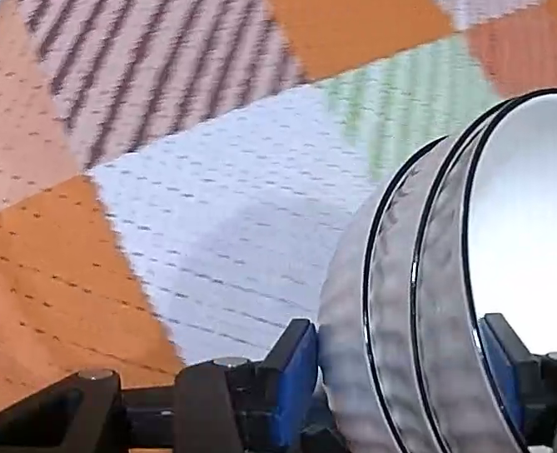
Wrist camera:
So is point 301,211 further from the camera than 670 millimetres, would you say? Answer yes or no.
No.
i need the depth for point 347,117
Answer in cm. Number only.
29.9
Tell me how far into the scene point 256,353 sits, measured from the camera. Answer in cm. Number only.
23.6
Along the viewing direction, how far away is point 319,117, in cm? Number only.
29.2
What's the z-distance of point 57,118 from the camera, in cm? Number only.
23.6
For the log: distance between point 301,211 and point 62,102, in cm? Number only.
11.2
